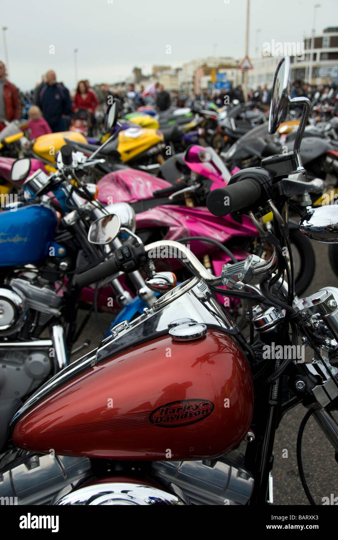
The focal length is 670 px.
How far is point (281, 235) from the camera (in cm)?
102.3
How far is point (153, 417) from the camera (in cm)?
100.2
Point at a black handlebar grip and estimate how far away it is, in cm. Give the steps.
Pixel: (233, 197)
Edges: (207, 207), (260, 187)
Size in pixels = √((260 - 207)² + (207 - 187)²) = 57 px
True size ≈ 7.8 cm
Depth = focal length × true size / size in pixels = 670 × 7.8 / 57 = 91.7 cm
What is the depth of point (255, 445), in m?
1.158
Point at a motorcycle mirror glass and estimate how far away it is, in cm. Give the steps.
Pixel: (279, 95)
Edges: (274, 133), (285, 56)
Size in pixels = √((285 - 274)² + (133 - 56)²) = 78 px
True size ≈ 12.0 cm
Depth = focal length × true size / size in pixels = 670 × 12.0 / 78 = 103.1 cm
